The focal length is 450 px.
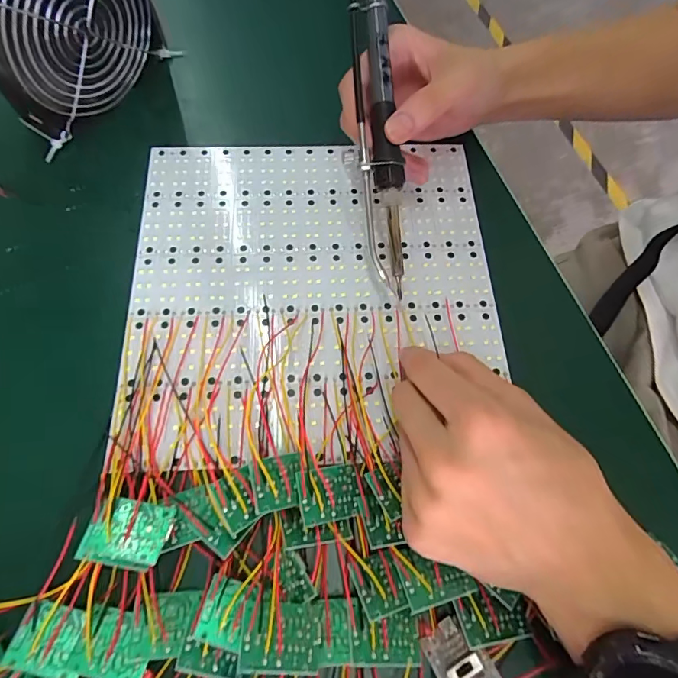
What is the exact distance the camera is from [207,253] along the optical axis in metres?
0.30

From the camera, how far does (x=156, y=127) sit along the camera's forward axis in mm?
333

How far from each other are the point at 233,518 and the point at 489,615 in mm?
132

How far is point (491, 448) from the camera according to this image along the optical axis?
189 millimetres

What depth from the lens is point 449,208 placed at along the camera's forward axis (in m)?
0.32

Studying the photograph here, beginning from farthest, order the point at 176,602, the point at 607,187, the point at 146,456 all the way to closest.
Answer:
the point at 607,187 > the point at 146,456 > the point at 176,602

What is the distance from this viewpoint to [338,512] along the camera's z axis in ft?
0.79

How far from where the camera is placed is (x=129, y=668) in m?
0.22

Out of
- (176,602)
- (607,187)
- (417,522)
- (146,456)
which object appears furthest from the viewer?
(607,187)

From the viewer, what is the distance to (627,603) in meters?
0.20

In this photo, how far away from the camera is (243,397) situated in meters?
0.27

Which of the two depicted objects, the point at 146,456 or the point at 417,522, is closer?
the point at 417,522

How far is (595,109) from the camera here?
0.35 meters

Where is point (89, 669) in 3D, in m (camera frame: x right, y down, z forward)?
(-0.113, 0.147, 0.214)

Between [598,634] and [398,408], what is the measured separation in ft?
0.39

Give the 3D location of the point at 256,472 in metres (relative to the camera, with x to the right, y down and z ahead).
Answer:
(-0.043, 0.066, 0.236)

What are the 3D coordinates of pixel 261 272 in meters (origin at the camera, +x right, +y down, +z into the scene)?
(-0.053, -0.047, 0.296)

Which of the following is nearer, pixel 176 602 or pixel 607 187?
pixel 176 602

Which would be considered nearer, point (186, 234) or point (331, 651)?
point (331, 651)

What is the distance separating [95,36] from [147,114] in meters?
0.06

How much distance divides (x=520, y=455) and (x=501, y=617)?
0.319 ft

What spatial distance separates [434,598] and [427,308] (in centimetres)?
15.9

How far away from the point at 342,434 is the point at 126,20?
32.3 cm
